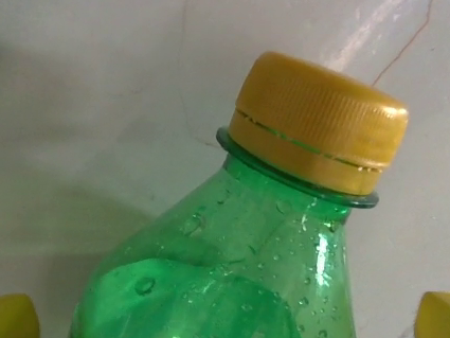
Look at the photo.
What move in the plane at right angles to the fingers makes the tool tip face the green bottle at (216, 314) head-on? I need it in cm.
Needs 0.2 centimetres left and 2.0 centimetres up to point at the green bottle at (216, 314).

Say how the jaws should travel, in their own frame, to arrive at the yellow cap at (318, 124). I need it in cm.
Move 1.4 centimetres right, 4.9 centimetres up and 0.8 centimetres back.

